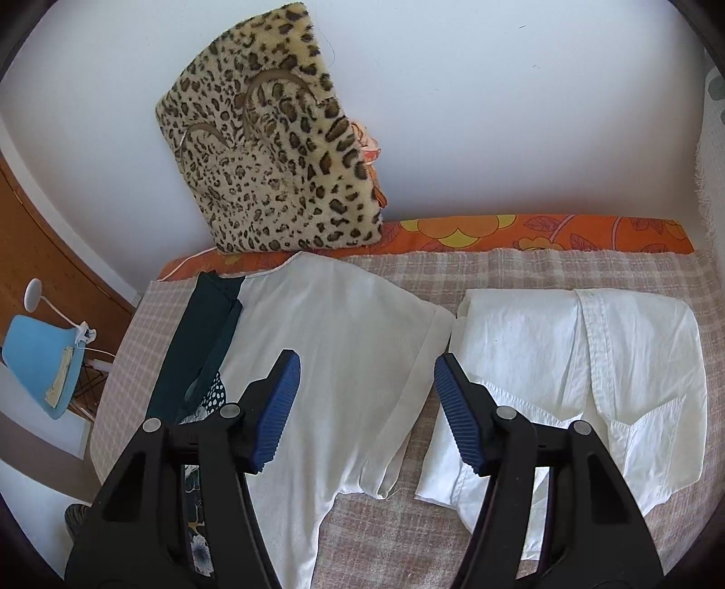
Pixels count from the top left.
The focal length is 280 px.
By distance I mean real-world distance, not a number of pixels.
The spot at (197,490) and the spot at (327,339) are 0.25 m apart.
The spot at (190,379) and the spot at (403,295) are 0.31 m apart.
The spot at (457,94) and the spot at (247,296) are 0.41 m apart.
